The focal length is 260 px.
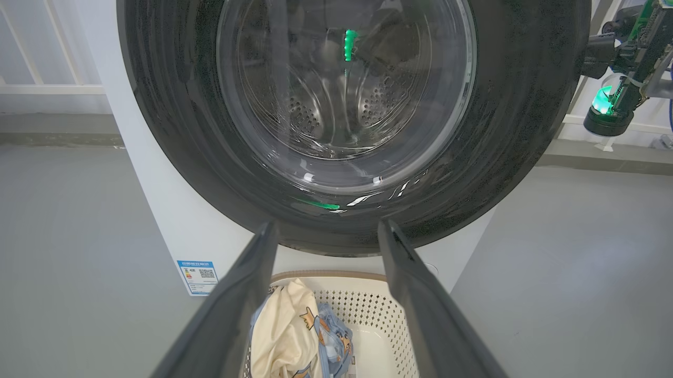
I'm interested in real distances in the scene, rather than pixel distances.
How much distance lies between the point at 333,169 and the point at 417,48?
19.1 cm

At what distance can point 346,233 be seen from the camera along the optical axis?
14.92 inches

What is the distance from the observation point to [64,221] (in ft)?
2.249

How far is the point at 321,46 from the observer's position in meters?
0.309

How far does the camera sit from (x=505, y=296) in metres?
0.575

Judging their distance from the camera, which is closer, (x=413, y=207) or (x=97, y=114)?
(x=413, y=207)

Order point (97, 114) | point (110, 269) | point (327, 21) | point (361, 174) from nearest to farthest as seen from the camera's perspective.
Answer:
point (327, 21)
point (361, 174)
point (110, 269)
point (97, 114)

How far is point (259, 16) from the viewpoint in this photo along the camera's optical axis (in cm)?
27.7

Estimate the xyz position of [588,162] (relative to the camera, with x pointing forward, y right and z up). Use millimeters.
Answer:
(1111, 1126, 90)

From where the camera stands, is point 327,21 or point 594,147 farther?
point 594,147

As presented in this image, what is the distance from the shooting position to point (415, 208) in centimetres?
36.3

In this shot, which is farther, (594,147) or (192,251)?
(594,147)

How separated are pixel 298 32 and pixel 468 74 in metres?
0.203

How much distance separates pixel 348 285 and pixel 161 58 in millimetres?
426

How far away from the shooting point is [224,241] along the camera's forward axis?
43.1cm

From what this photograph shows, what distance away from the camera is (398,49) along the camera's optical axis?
1.013ft

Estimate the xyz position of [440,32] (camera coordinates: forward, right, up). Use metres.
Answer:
(0.291, 0.119, 0.172)

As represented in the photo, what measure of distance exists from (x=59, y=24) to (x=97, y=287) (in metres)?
0.980

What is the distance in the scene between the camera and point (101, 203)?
76.3cm

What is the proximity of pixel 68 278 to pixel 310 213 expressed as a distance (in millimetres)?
601

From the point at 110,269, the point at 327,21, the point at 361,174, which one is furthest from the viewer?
the point at 110,269

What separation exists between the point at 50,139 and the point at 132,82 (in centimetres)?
118.8

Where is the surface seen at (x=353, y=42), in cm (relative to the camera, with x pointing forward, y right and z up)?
(30.6, 2.1, 16.7)
